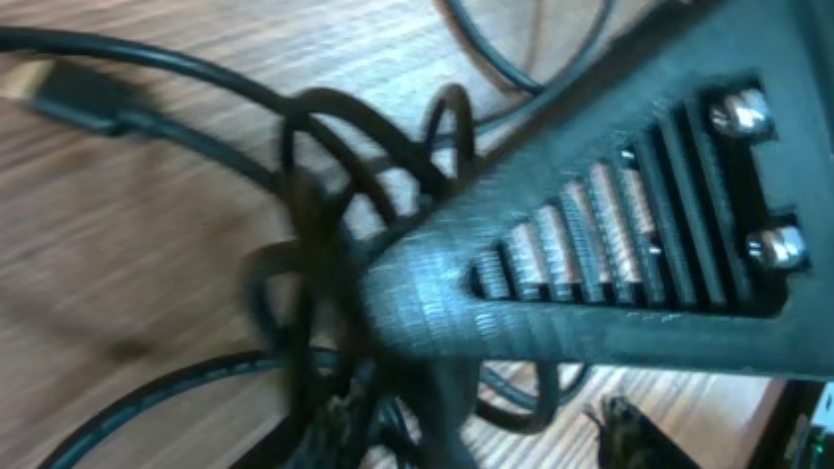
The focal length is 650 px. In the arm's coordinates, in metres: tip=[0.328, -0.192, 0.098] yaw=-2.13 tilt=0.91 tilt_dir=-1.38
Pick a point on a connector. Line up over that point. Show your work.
Connector: pixel (80, 95)
Going straight down, the gripper lands at: (194, 355)
Error right in the picture ~ -0.033 m
Error up in the picture ~ 0.066 m
Picture right, in the arm's axes = (cos(yaw), sin(yaw)) = (cos(-2.13), sin(-2.13)) = (-0.531, -0.848)
Picture up, in the arm's axes = (-sin(yaw), cos(yaw)) = (0.848, -0.531)
Move = error right * picture right + error up * picture up = -0.033 * (-0.531, -0.848) + 0.066 * (0.848, -0.531) = (0.073, -0.007) m
Goal = tip + move = (0.328, -0.192) + (0.073, -0.007) = (0.401, -0.199) m
Distance to move = sqrt(0.073**2 + (-0.007)**2) = 0.073 m
Lined up to begin with (within 0.02 m)? 0.073 >= 0.02, so no
